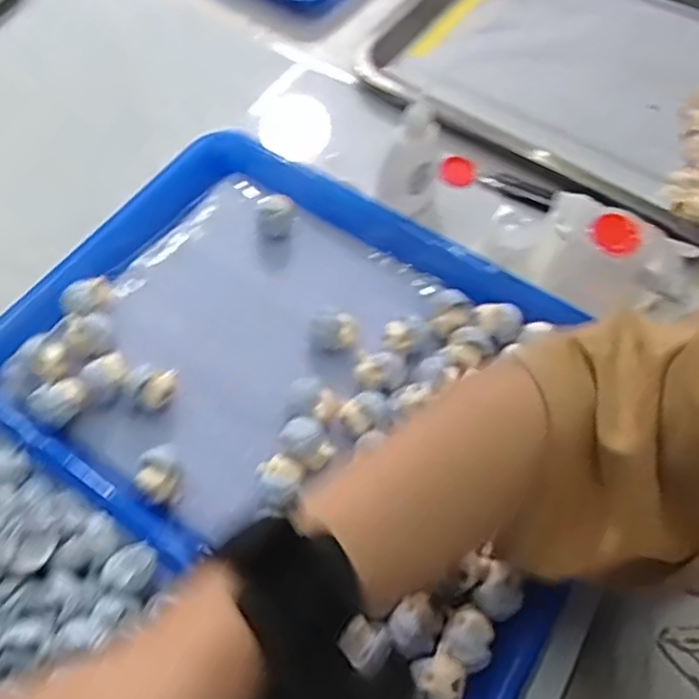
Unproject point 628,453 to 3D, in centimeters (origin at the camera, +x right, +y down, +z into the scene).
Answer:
(9.6, 3.5, 25.4)

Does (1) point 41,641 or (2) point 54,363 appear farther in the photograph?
(2) point 54,363

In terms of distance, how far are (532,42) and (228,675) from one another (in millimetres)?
554

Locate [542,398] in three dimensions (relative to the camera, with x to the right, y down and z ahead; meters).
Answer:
(0.071, 0.017, 0.267)

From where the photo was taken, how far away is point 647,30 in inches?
22.93

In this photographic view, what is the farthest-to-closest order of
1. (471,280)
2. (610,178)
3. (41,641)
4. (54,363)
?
(610,178), (471,280), (54,363), (41,641)

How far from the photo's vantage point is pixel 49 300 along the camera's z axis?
0.400 m

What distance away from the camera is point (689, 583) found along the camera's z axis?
10.66 inches

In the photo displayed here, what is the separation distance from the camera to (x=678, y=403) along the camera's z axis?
24.5 centimetres

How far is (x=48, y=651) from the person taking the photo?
11.77 inches

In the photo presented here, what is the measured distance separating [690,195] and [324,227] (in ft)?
0.799

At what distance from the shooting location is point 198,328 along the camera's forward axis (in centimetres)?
41.9

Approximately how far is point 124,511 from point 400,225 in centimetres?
23.7

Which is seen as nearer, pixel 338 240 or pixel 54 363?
pixel 54 363

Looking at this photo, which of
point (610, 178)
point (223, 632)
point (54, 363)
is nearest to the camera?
point (223, 632)

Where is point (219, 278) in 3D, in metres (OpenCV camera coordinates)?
(-0.085, -0.047, 0.440)

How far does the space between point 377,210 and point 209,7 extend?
28.3 centimetres

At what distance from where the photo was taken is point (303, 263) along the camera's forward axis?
44.9 cm

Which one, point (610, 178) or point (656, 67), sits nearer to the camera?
point (610, 178)

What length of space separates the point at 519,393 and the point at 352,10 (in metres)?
0.450

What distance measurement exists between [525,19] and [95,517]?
51.7cm

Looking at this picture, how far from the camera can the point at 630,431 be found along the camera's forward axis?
0.255 m

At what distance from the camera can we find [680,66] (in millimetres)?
569
